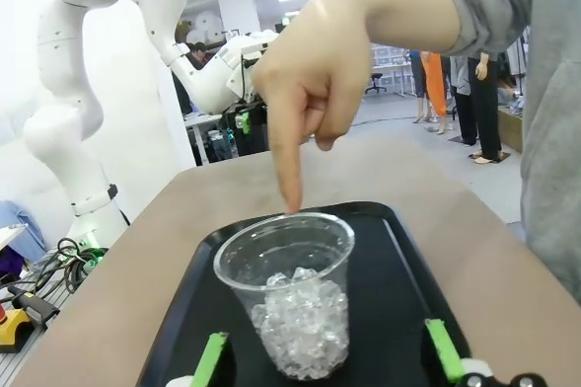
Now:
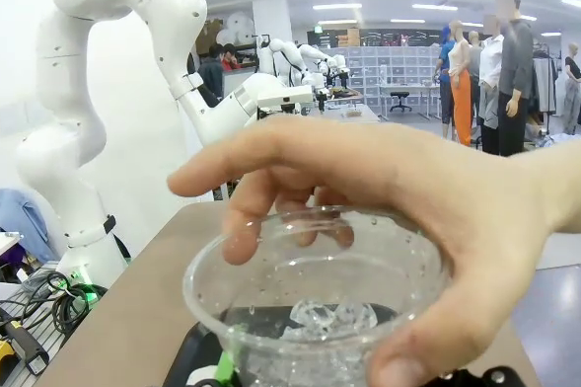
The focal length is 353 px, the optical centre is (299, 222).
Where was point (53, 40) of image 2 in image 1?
[54, 26]
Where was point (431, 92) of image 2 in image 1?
[404, 70]
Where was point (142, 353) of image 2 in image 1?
[157, 271]
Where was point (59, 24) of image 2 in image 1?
[59, 12]
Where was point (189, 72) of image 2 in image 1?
[177, 42]
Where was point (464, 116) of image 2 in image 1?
[437, 87]
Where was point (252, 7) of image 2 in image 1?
[218, 5]
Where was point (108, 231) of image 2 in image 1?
[111, 197]
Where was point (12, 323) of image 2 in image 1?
[26, 294]
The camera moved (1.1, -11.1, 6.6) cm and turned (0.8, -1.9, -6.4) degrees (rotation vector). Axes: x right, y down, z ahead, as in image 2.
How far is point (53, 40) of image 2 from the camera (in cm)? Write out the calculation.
Match in image 1: (54, 26)
Lens distortion: too large to triangulate
Depth ≈ 46.6 cm
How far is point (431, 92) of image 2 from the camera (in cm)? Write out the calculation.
Match in image 1: (404, 70)
Lens distortion: too large to triangulate
Depth ≈ 526.9 cm
